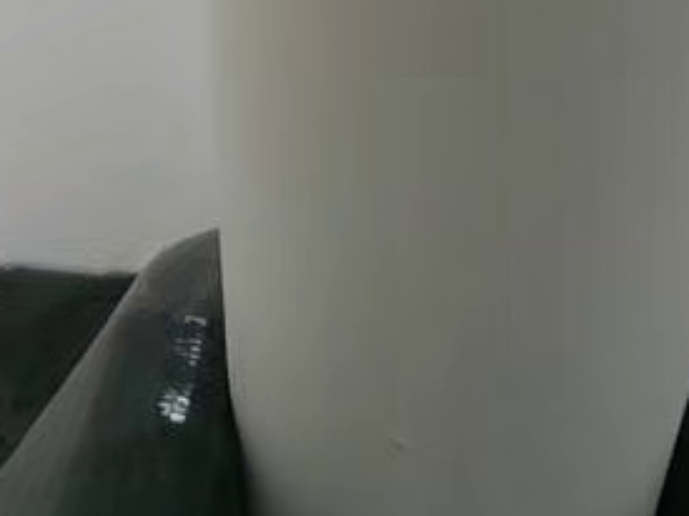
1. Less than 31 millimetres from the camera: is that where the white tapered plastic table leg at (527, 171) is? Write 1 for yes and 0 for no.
0
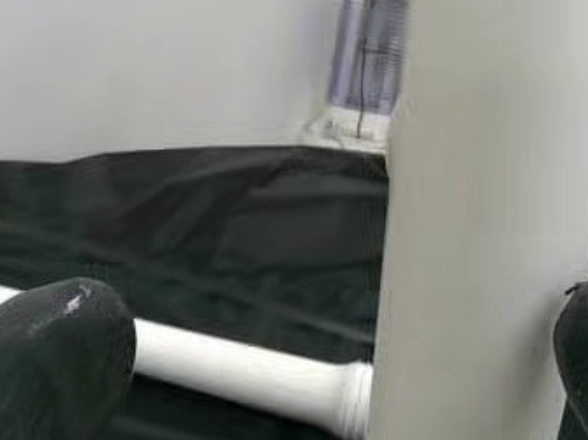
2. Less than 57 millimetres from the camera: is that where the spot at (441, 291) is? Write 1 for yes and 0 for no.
0
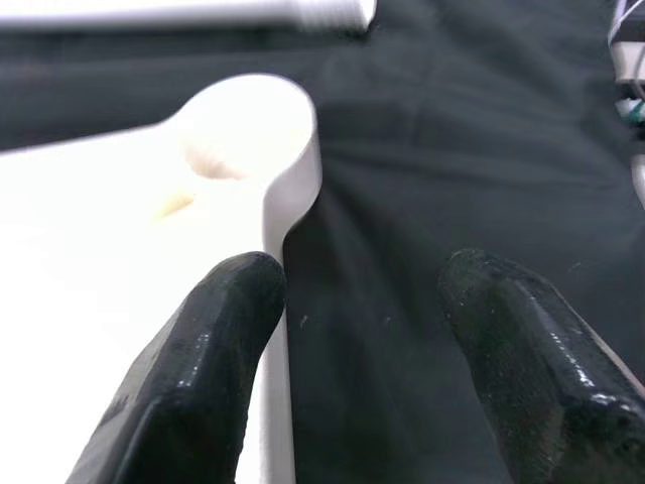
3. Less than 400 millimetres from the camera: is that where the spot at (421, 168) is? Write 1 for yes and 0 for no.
1
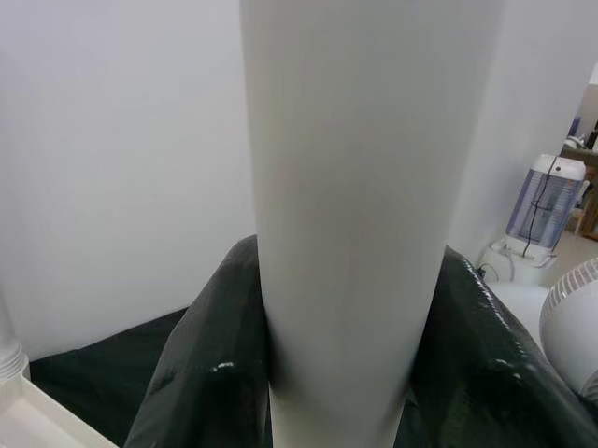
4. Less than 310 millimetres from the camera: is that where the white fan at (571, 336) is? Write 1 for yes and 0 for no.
0
